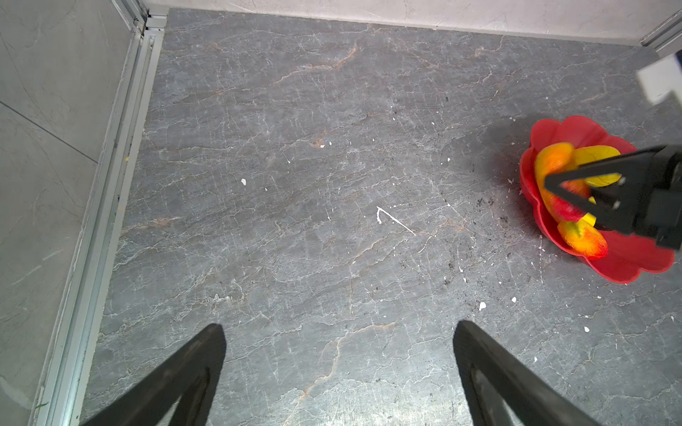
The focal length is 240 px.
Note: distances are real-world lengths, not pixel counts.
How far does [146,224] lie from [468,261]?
17.76 inches

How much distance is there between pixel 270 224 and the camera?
33.6cm

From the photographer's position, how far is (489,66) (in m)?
0.49

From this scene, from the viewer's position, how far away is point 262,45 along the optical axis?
433 mm

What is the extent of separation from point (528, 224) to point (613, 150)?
145 mm

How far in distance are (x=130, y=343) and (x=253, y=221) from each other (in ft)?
0.61

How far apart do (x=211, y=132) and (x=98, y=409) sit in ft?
1.10

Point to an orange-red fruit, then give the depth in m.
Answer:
[585, 239], 0.335 m

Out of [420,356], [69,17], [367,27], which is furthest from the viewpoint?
[367,27]

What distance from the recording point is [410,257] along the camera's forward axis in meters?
0.34

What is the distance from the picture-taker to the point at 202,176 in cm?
34.6

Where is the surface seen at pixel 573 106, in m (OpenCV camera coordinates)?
(0.476, -0.188, 0.485)

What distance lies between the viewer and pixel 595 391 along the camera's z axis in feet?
1.04

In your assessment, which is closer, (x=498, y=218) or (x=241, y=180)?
(x=241, y=180)

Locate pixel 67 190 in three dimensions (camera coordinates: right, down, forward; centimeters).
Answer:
(-37.6, -1.9, 32.7)

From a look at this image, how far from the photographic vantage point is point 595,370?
0.33 metres

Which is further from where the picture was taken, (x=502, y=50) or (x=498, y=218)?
(x=502, y=50)

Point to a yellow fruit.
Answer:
(598, 155)

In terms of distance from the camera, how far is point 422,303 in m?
0.33

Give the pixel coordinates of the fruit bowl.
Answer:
[627, 267]
